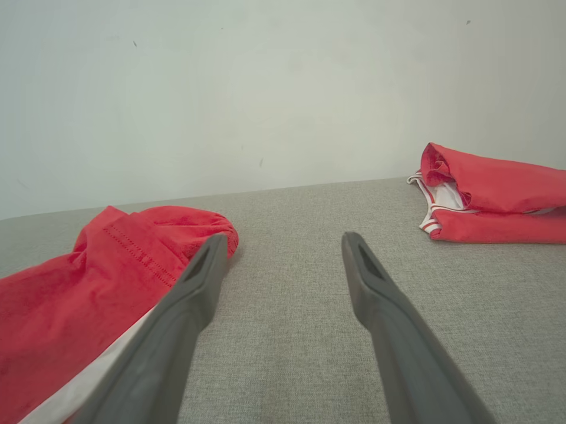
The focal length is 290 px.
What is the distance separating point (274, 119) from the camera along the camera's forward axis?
567mm

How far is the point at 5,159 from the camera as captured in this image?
664 mm

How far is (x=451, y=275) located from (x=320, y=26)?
1.491 feet

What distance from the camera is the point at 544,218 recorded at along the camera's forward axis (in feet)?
0.822

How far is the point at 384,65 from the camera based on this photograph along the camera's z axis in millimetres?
507

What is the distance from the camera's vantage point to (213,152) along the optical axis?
609 millimetres

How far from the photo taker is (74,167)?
0.654 meters

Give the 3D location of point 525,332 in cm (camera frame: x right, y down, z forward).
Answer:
(16.2, 8.0, 17.4)

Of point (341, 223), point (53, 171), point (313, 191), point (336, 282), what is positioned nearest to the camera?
point (336, 282)

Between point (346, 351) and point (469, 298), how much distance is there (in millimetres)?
104

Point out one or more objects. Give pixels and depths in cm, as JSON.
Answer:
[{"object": "folded garment", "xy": [517, 197], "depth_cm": 25.8}]

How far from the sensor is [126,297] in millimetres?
188

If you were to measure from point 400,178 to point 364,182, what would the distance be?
0.181ft

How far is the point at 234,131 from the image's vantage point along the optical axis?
1.917ft

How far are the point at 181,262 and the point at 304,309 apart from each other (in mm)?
99

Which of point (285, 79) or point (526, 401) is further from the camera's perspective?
point (285, 79)

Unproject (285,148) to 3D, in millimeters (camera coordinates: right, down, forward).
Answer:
(6, -127, 590)

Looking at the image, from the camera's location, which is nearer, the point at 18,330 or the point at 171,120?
the point at 18,330
